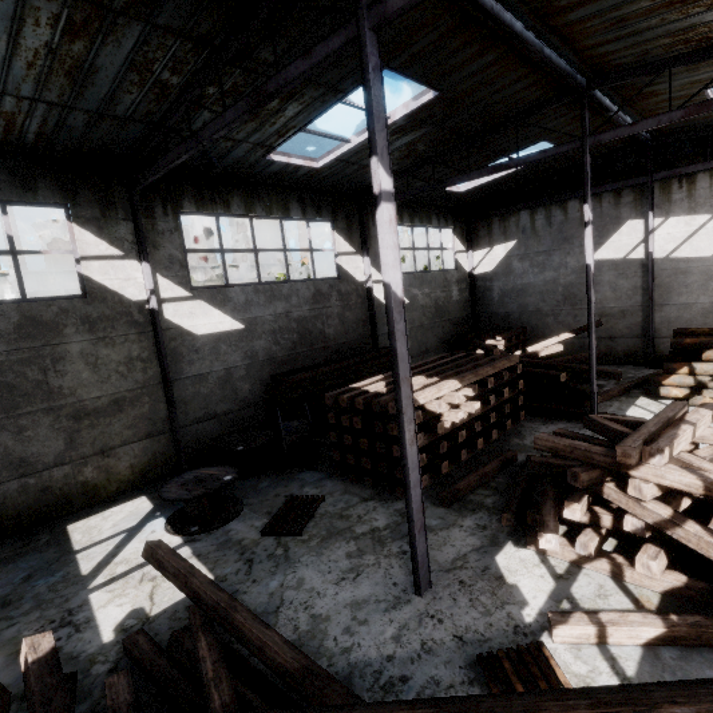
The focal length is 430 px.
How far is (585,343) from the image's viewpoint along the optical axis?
18.6 m

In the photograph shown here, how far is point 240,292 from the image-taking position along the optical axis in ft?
42.0

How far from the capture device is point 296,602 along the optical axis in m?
6.17

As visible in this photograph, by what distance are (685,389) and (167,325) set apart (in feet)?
48.5

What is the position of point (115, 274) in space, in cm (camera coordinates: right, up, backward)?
(-574, 196, -1048)

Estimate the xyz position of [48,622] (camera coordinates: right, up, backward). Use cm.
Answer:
(-449, -390, -645)

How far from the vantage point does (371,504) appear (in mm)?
8680

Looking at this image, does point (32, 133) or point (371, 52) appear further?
point (32, 133)

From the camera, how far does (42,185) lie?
9.45 metres

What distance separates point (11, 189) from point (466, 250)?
18.0 metres

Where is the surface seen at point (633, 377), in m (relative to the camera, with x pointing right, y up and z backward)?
(10.41, -0.80, -15.66)

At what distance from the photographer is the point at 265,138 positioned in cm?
1044

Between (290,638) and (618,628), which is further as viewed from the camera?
(290,638)

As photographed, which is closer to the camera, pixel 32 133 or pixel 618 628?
pixel 618 628

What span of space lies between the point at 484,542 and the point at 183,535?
5.63 metres

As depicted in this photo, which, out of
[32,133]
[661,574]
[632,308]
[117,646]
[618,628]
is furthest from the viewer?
[632,308]

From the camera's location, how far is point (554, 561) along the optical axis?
6303 millimetres

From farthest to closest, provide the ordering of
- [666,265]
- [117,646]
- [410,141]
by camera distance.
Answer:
1. [666,265]
2. [410,141]
3. [117,646]

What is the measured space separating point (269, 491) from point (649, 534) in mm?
7335

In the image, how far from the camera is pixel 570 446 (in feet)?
20.5

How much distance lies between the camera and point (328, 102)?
927 cm

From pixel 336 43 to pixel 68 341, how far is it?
8.47m

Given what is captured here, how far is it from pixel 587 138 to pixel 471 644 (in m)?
11.3
